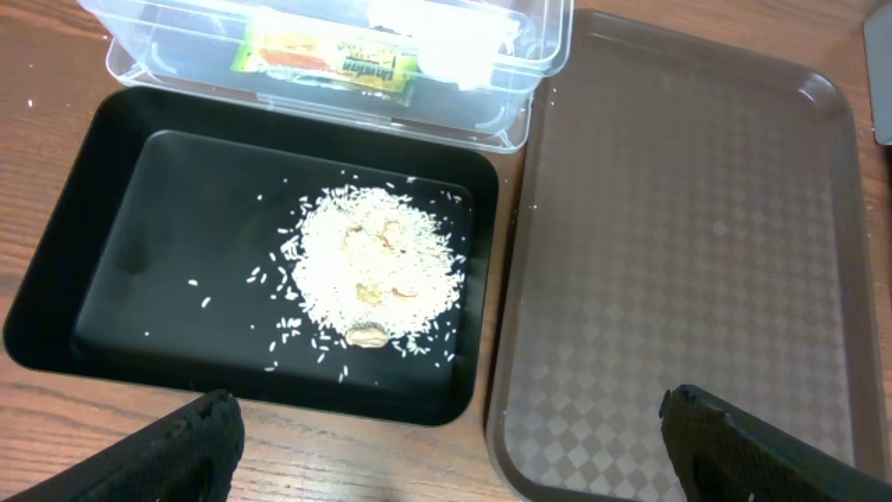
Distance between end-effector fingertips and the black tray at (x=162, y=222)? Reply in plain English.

Something like 303 mm.

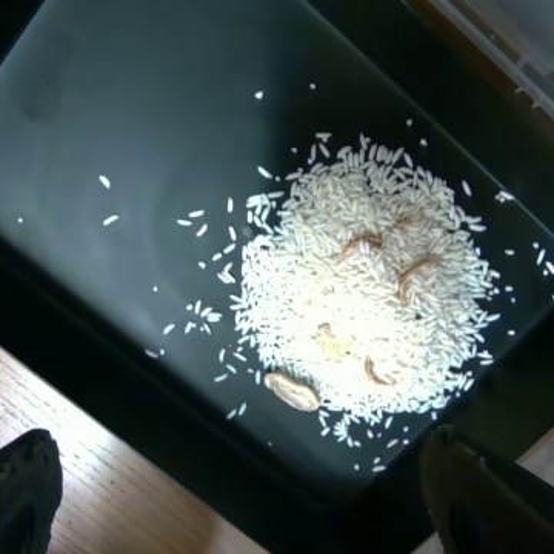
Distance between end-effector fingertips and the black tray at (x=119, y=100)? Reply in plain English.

Something like 162 mm.

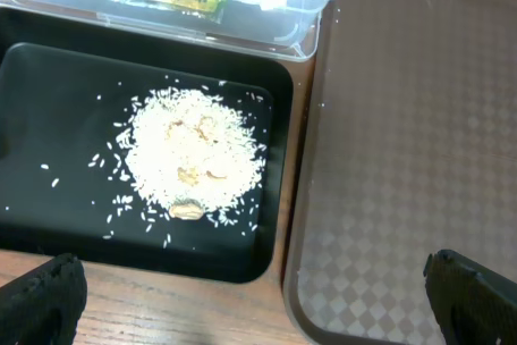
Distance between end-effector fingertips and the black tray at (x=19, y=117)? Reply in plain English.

Something like 303 mm.

